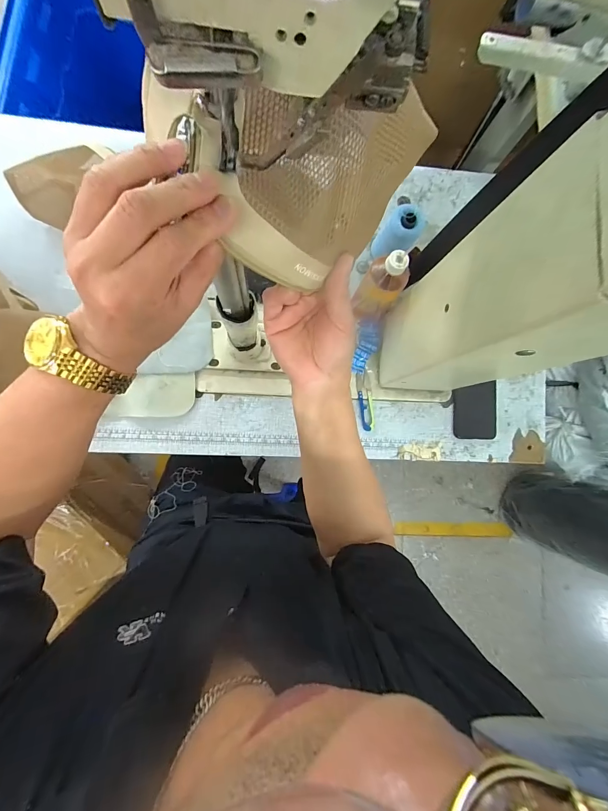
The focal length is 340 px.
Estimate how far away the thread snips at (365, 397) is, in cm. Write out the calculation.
Opposite edges: (361, 373), (367, 432)
Physical span ≈ 11.6 cm
Apparent span = √((367 − 361)² + (432 − 373)²) = 59 px
Distance = focal length × physical span ÷ apparent span = 340 × 11.6 ÷ 59 = 66.8 cm
